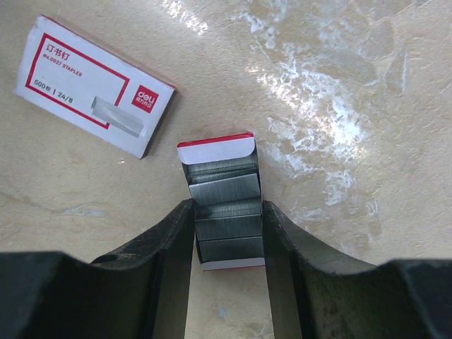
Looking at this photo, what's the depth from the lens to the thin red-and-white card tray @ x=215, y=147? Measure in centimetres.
13.2
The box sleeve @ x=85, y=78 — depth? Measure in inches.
5.1
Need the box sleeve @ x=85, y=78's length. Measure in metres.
0.069
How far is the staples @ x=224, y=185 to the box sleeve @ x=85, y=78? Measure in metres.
0.083
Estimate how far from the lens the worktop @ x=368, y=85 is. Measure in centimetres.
14.0
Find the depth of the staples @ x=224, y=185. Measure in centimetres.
13.9
